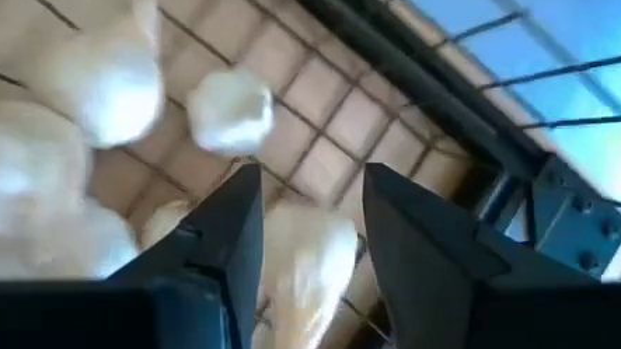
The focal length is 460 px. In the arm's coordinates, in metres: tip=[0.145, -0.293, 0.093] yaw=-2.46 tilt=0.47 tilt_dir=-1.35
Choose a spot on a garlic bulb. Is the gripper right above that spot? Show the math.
Garlic bulb: pixel (299, 267)
Going straight down, the gripper lands at: (240, 165)
Error right in the picture ≈ 0.020 m
Error up in the picture ≈ -0.040 m
Picture right, in the arm's axes = (cos(yaw), sin(yaw)) = (cos(-2.46), sin(-2.46)) = (-0.777, -0.630)
Picture up, in the arm's axes = (-sin(yaw), cos(yaw)) = (0.630, -0.777)
Move = error right × picture right + error up × picture up = 0.020 × (-0.777, -0.630) + (-0.040) × (0.630, -0.777) = (-0.041, 0.018) m
New position = tip + move = (0.145, -0.293) + (-0.041, 0.018) = (0.104, -0.275) m
Length of the move = √((-0.041)² + 0.018²) = 0.045 m
Lined up (within 0.02 m)? 0.045 ≥ 0.02, so no
